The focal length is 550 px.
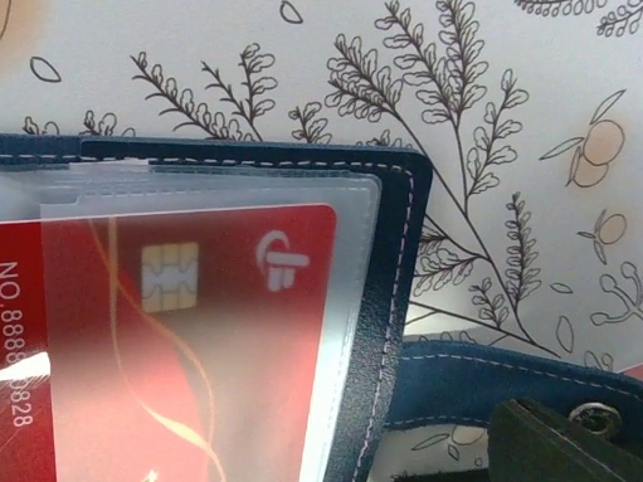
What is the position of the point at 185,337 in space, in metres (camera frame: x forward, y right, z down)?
(0.084, -0.021, 0.015)

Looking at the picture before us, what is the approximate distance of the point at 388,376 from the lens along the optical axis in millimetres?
112

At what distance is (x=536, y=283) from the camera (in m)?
0.122

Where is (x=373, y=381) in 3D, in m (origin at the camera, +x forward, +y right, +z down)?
(0.111, 0.010, 0.028)

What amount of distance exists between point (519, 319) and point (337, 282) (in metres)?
0.050

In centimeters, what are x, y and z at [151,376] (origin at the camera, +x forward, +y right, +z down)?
(8.4, -2.7, 2.2)

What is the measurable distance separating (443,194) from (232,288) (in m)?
0.045

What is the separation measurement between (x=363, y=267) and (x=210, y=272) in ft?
0.097

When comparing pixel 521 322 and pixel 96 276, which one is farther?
pixel 521 322

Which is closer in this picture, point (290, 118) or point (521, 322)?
point (290, 118)

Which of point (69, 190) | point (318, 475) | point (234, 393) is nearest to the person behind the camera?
point (69, 190)

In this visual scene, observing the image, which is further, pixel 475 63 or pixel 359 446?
pixel 359 446

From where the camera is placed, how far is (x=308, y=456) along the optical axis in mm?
112

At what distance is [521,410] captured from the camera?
90mm

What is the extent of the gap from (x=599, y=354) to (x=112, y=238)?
11.8 cm

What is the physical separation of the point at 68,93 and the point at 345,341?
64 mm

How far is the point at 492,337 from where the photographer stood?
0.124 metres

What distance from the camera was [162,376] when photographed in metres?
0.085

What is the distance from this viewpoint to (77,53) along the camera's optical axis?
0.074 m

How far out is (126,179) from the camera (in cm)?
7.8

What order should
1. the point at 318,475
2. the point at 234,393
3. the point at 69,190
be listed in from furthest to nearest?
the point at 318,475 → the point at 234,393 → the point at 69,190

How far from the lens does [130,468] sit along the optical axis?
0.089 meters

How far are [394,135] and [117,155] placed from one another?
0.047 meters
